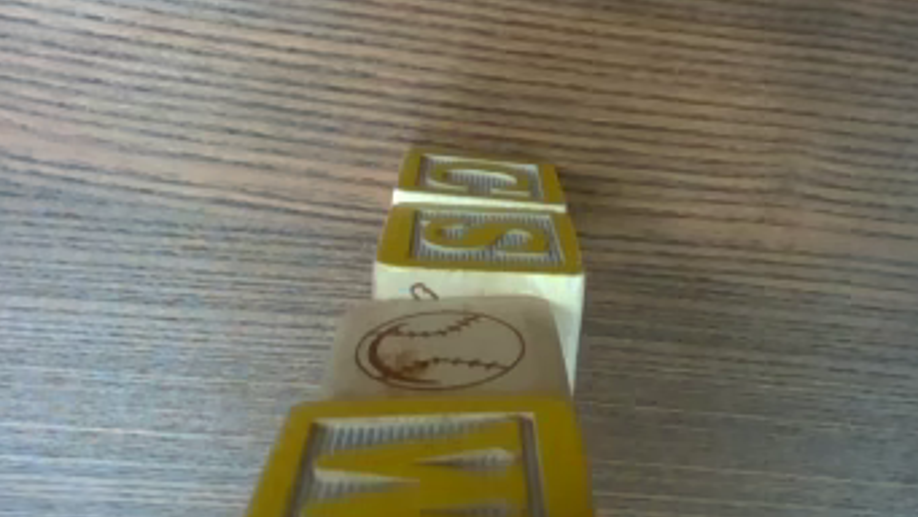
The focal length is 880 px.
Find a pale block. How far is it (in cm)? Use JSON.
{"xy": [461, 251], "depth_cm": 12.8}
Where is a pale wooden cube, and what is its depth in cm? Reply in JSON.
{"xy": [448, 179], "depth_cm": 15.9}
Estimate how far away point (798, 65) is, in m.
0.172
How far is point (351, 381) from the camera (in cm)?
9.8
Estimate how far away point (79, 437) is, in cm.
19.6
